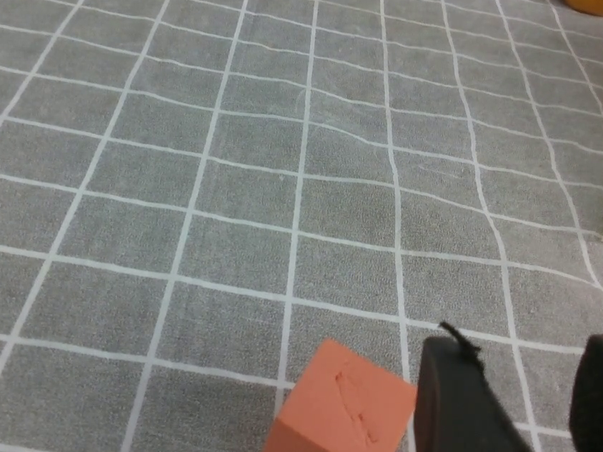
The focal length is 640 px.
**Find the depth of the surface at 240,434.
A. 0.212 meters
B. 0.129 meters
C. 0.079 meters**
A. 0.212 meters

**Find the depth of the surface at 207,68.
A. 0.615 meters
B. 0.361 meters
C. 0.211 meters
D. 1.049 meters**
B. 0.361 meters

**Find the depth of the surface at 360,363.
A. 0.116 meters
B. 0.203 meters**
B. 0.203 meters

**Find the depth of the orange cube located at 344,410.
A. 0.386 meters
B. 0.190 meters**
B. 0.190 meters

